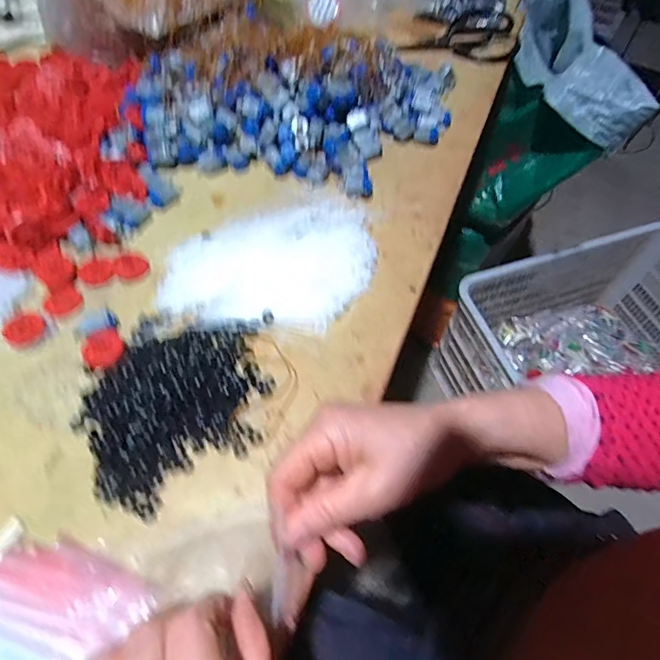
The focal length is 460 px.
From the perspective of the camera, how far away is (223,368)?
1.241ft

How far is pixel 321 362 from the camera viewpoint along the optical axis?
390mm

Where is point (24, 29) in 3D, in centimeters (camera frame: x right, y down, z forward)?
(-42.2, -41.4, 64.2)

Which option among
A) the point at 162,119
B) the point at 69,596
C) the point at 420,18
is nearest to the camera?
the point at 69,596

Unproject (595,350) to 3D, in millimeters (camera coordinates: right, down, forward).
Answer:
(623, 48, 1066)

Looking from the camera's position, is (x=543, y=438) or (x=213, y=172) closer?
(x=543, y=438)

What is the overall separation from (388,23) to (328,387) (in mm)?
563

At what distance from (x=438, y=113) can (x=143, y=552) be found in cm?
52.8

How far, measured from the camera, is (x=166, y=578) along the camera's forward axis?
0.30 metres

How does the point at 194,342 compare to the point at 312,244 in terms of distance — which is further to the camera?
the point at 312,244

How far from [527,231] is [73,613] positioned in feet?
5.30

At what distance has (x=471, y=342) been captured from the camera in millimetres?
975

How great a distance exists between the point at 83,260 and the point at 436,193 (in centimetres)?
36.3

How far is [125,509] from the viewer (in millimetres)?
326

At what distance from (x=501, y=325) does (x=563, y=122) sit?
0.57 m

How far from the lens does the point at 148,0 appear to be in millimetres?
528

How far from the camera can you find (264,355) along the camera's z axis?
39.3 cm

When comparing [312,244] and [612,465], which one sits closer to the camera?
[612,465]

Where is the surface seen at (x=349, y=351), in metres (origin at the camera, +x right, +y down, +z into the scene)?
(0.017, 0.018, 0.394)

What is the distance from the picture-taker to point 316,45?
524 mm

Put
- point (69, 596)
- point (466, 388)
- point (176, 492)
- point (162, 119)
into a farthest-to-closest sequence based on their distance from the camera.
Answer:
point (466, 388) > point (162, 119) > point (176, 492) > point (69, 596)

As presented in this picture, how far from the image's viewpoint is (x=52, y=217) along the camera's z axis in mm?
442

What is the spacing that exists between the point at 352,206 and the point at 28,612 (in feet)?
1.37
